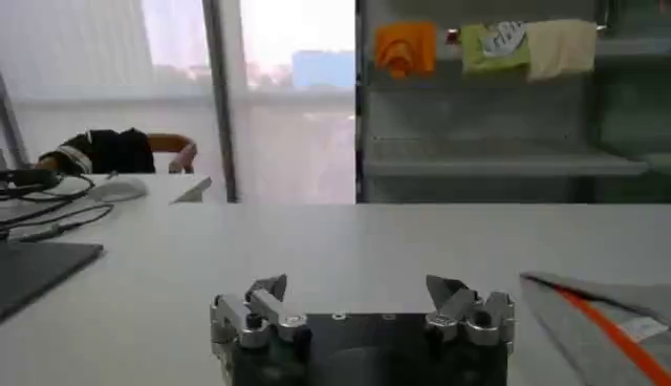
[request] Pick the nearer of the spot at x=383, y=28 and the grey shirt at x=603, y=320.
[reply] The grey shirt at x=603, y=320.
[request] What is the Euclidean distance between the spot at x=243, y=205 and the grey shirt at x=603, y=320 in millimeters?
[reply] I'd say 533 mm.
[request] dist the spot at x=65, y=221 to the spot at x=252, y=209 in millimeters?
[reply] About 312 mm apart.
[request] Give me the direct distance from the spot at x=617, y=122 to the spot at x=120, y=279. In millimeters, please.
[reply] Around 1575 mm, point to point.
